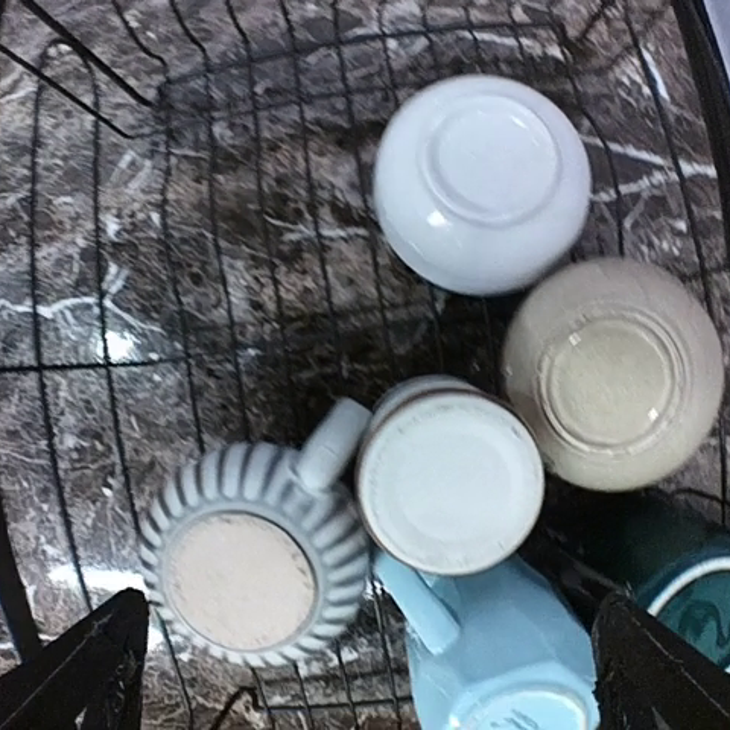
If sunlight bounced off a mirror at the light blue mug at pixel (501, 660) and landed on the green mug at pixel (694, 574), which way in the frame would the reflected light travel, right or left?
Right.
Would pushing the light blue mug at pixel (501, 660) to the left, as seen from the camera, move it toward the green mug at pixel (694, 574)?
No.
